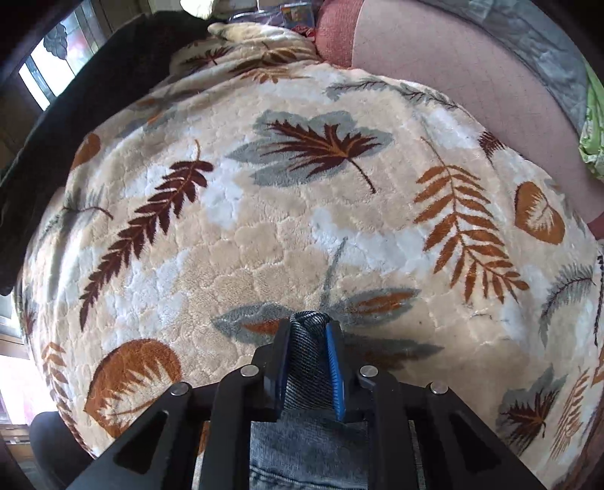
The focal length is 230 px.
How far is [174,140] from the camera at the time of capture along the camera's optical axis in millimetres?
214

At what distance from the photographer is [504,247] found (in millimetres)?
167

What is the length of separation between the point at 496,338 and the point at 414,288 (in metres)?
0.086

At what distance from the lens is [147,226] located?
0.182m

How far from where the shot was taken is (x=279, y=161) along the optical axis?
0.201 m

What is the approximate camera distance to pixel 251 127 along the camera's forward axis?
21.9 centimetres

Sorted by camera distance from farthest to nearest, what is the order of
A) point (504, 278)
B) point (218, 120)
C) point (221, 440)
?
point (218, 120), point (504, 278), point (221, 440)

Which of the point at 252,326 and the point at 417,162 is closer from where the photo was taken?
the point at 252,326

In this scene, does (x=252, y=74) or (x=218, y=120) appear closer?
(x=218, y=120)

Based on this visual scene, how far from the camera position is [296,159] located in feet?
0.665

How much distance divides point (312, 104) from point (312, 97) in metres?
0.020

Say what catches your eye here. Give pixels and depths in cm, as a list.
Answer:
- blanket (302,210): 18.4 cm
- denim (308,350): 12.3 cm

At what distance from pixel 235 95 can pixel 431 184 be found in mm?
270

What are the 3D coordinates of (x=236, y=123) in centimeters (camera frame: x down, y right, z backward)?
(-16.5, -8.0, -22.3)

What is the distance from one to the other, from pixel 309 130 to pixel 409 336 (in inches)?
8.57

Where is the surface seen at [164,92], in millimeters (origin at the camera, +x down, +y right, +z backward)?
(-264, -214, -227)

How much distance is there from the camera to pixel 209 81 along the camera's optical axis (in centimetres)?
24.3

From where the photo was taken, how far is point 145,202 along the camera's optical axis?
19.0cm
